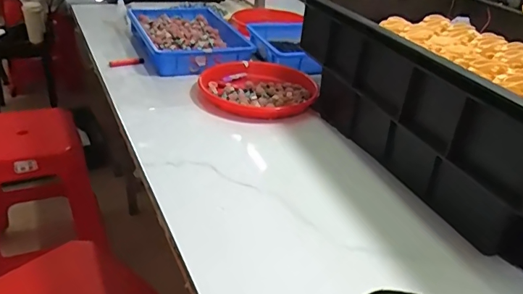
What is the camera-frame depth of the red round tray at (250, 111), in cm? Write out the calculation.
Opposite edges: (197, 85), (318, 96)
Actual size parallel to the image plane ≈ 26.6 cm
Size in pixels = √((318 − 197)² + (96 − 85)²) = 121 px
Focal length ≈ 460 px
Depth = focal length × actual size ÷ size in pixels = 460 × 26.6 ÷ 121 = 101.1 cm
